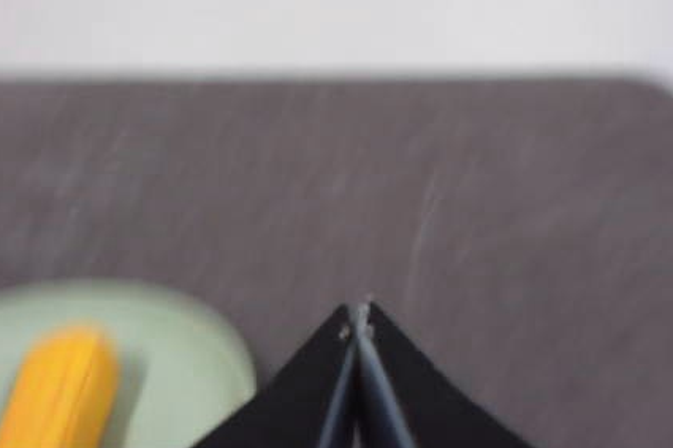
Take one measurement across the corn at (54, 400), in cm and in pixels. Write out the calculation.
Physical span ~ 4.1 cm
Opposite edges: (12, 387), (107, 418)
Span in the image = sqrt((107 - 12)**2 + (418 - 387)**2) = 100 px
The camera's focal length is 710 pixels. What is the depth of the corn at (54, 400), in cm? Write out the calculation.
Distance from the camera = focal length * physical span / span in the image = 710 * 4.1 / 100 = 29.1 cm
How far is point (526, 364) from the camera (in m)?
0.37
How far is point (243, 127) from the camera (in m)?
0.67
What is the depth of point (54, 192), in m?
0.55
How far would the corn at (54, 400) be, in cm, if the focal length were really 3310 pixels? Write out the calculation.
Distance from the camera = focal length * physical span / span in the image = 3310 * 4.1 / 100 = 135.7 cm
